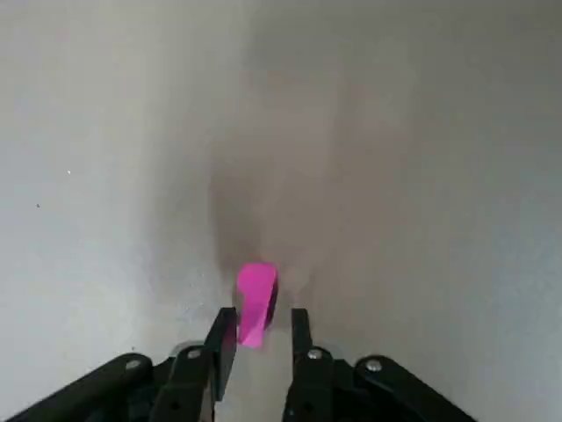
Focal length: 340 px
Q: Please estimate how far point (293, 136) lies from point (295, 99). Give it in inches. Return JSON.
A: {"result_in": 0.6}
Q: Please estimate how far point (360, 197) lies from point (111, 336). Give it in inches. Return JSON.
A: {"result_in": 5.6}
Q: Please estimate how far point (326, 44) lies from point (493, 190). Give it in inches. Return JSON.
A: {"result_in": 3.6}
